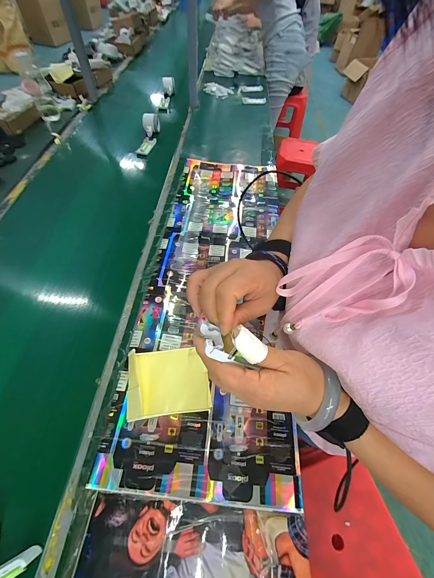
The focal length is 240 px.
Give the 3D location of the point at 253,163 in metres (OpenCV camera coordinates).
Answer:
(0.126, -0.434, 0.842)

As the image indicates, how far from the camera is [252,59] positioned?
127.4 cm

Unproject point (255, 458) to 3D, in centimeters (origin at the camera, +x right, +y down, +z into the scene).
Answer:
(6.2, 27.4, 39.3)

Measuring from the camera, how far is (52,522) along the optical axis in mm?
348

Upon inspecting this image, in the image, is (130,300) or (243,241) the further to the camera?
(243,241)

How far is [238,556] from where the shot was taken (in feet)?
1.09

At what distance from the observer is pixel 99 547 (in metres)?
0.33

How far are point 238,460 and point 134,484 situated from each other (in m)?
0.16

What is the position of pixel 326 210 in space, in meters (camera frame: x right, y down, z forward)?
(0.109, -0.078, 0.244)

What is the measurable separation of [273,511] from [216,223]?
0.61 m

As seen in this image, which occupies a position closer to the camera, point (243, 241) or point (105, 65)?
point (243, 241)

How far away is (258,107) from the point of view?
3.424 ft

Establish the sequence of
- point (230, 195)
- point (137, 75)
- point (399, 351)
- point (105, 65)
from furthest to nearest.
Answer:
point (137, 75) > point (105, 65) > point (230, 195) > point (399, 351)

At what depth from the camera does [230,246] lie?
24.85 inches

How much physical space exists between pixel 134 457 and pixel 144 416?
5.9cm

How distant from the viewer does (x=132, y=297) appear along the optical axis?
1.776 ft

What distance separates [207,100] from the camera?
41.34 inches

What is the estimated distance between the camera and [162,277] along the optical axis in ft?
1.85

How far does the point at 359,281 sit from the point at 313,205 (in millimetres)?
90

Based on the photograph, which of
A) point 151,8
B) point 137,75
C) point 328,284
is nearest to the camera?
point 328,284

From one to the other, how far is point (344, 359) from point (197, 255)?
462 mm

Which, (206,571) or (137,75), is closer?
(206,571)

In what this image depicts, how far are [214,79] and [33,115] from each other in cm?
80.9
